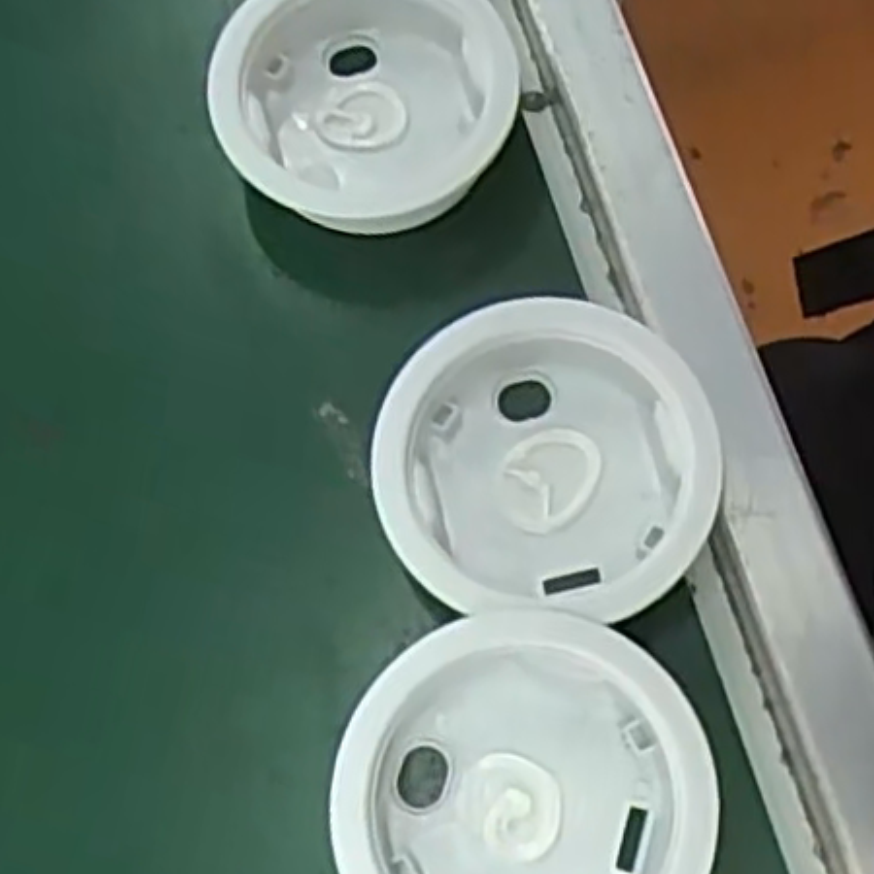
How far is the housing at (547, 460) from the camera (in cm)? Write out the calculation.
Edge pixels: (370, 460), (723, 460)
Physical size ~ 7.7 cm
Size in the image = 723 - 370 = 353 px
Focal length ~ 1260 px
Depth = focal length * physical size / size in the image = 1260 * 7.7 / 353 = 27.5 cm
